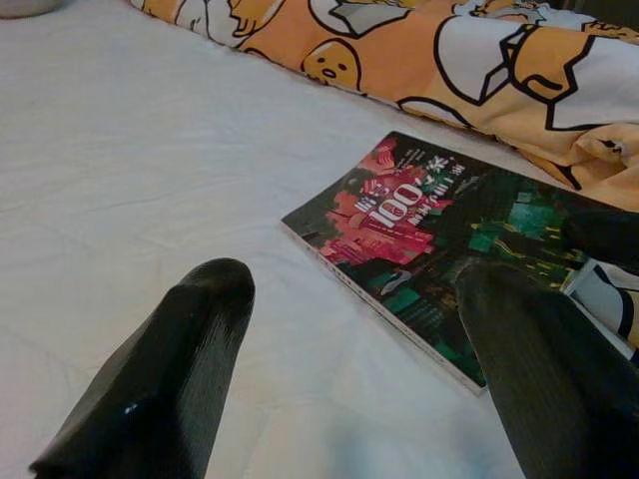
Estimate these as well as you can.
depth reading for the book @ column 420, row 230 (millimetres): 305
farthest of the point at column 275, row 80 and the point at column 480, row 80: point at column 275, row 80
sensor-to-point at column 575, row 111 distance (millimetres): 365
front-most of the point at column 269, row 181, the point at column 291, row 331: point at column 291, row 331
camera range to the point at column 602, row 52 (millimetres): 354
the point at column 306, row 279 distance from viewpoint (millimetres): 301
